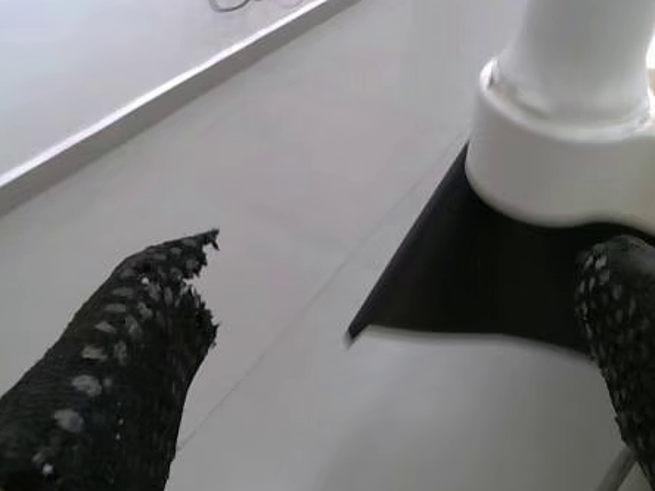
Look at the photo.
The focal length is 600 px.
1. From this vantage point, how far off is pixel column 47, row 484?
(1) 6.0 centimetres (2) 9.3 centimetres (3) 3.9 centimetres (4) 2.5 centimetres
(1)
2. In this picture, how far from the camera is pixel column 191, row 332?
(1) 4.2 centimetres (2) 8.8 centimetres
(2)
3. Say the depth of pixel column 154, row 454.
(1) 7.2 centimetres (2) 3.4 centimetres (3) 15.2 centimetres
(1)
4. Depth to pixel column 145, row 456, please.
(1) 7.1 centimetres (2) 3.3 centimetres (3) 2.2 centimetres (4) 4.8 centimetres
(1)
